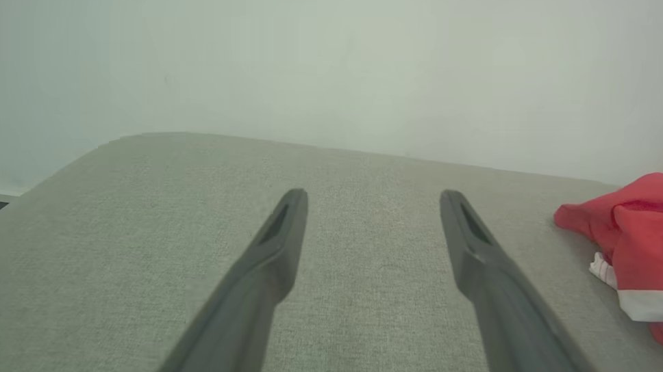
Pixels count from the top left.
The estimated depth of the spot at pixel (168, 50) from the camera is 608 millimetres.
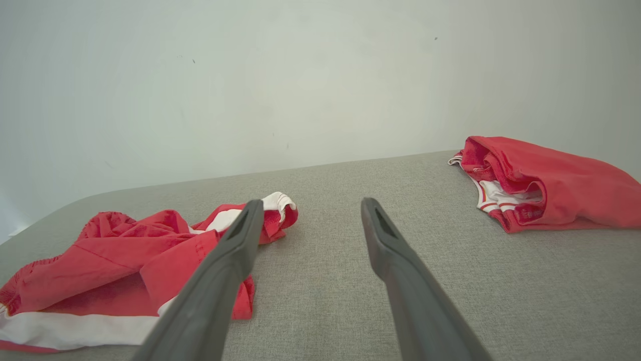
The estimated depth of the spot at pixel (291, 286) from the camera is 241 millimetres.
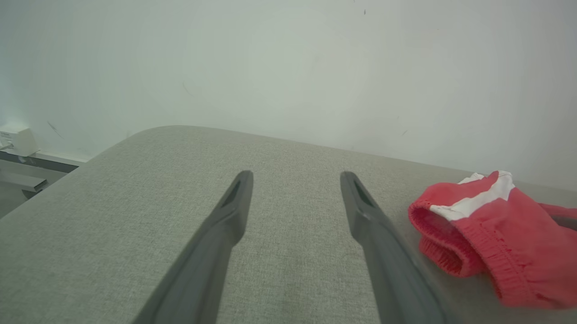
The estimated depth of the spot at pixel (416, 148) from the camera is 588 millimetres.
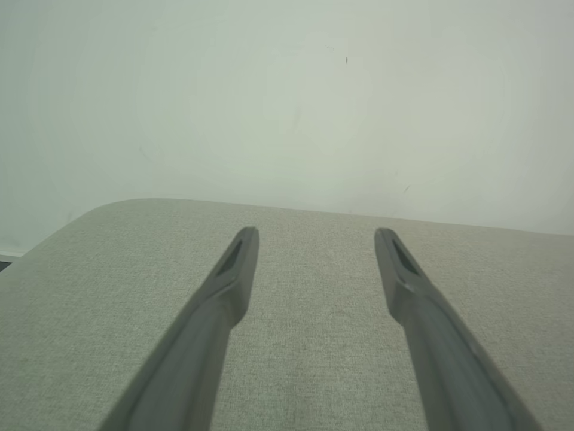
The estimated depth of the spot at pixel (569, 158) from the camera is 614 millimetres.
